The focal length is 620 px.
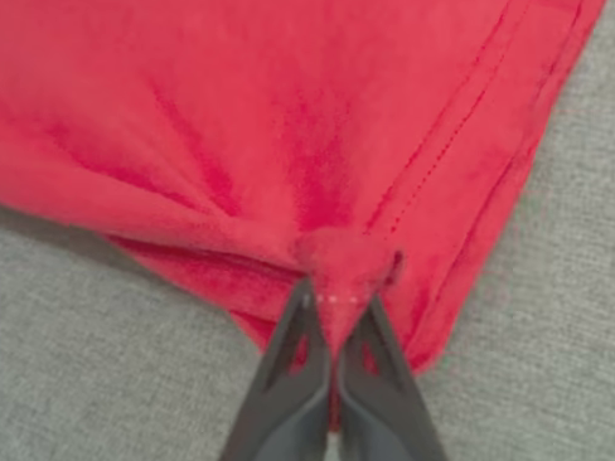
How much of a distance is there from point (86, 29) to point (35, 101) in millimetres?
28

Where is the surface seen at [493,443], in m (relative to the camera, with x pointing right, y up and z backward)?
(0.039, -0.045, -0.129)

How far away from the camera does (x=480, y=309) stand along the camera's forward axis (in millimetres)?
140

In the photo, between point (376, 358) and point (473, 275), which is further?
point (473, 275)

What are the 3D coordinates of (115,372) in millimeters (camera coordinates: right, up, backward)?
(-48, -35, -153)

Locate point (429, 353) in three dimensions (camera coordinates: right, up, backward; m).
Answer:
(0.025, -0.026, -0.130)

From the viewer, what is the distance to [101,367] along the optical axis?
0.15m

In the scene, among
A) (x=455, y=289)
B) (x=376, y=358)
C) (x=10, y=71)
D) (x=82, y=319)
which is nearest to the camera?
(x=376, y=358)

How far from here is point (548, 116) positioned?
0.494 feet

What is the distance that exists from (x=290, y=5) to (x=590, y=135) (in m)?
0.09

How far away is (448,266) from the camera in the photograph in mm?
135

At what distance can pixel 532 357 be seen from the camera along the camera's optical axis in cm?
13.4

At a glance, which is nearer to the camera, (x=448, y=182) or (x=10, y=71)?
(x=448, y=182)

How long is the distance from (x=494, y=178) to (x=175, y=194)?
76 mm

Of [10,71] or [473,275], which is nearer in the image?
[473,275]

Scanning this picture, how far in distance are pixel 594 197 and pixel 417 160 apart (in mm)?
42

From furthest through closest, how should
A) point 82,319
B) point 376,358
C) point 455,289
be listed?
point 82,319 → point 455,289 → point 376,358

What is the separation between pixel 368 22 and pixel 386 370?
111mm

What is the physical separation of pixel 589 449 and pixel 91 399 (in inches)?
4.48

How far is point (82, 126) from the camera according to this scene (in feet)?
0.55

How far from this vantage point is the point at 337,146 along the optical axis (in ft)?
0.50

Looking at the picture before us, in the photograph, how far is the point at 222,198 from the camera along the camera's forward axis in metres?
0.15

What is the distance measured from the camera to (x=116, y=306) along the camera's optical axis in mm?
158
